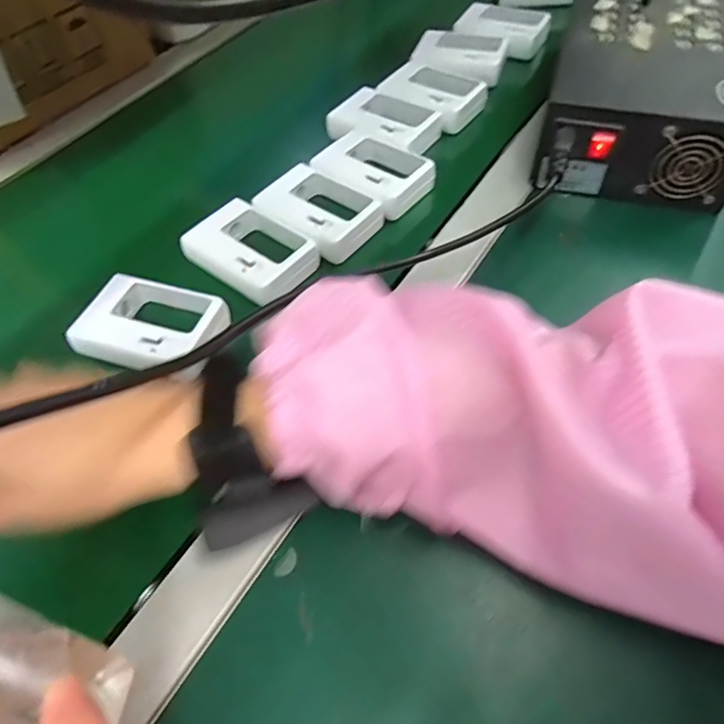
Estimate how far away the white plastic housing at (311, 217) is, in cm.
43.1
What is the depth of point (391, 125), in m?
0.485
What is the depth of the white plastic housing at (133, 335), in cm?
37.5
